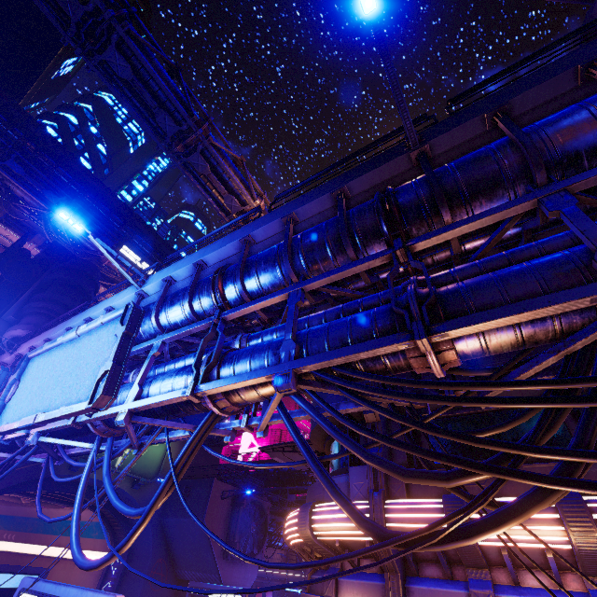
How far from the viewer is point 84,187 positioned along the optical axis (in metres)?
42.9

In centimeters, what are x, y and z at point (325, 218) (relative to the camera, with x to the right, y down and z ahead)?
(73, -219, 818)

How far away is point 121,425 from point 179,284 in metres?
4.78

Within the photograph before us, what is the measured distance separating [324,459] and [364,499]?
2453 mm

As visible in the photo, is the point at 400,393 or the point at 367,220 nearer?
the point at 400,393

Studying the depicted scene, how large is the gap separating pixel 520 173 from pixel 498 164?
15.6 inches

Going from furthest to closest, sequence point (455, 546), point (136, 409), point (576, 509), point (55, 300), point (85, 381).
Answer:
point (55, 300) → point (85, 381) → point (136, 409) → point (576, 509) → point (455, 546)

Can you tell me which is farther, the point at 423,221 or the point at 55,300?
the point at 55,300

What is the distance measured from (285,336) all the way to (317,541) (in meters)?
5.35

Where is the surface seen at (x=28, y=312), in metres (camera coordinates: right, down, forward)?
(-17.53, 0.94, 19.38)

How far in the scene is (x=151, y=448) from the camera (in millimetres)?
24859

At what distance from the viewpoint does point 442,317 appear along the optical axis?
4.85 metres

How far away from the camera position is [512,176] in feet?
17.6

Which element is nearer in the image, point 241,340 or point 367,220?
point 367,220

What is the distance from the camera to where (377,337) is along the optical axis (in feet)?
17.7

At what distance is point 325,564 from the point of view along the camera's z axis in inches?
163

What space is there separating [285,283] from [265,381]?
2657 millimetres

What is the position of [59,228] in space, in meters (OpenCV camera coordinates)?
(-32.24, -9.49, 40.22)

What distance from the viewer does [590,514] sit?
4883 mm

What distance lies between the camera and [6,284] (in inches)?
885

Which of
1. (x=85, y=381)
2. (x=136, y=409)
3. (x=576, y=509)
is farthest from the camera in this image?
(x=85, y=381)

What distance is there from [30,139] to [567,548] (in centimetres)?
5669

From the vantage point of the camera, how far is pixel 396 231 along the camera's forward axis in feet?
20.6
